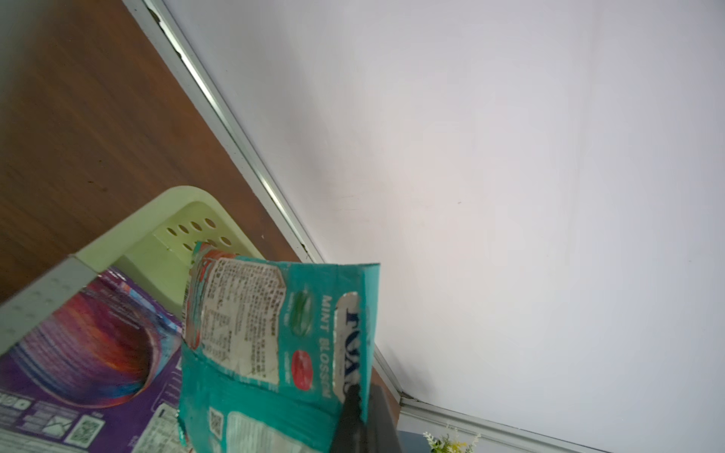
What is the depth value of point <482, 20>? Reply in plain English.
I'd estimate 153 millimeters.

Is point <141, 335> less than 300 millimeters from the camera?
yes

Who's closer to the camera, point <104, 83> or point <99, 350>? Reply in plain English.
That would be point <99, 350>.

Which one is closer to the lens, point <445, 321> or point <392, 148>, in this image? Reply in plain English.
It looks like point <392, 148> is nearer.

